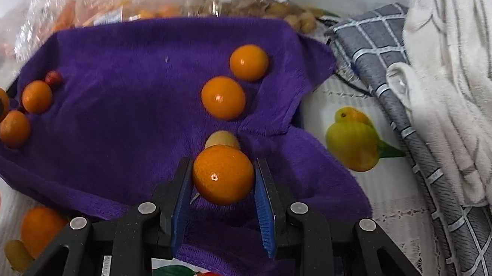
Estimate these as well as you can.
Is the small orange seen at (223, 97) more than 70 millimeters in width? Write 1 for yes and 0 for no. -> 0
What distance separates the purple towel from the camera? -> It's about 194 millimeters away.
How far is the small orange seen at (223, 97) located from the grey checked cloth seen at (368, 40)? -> Around 158 millimeters.
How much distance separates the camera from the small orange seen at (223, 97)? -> The depth is 168 millimeters.
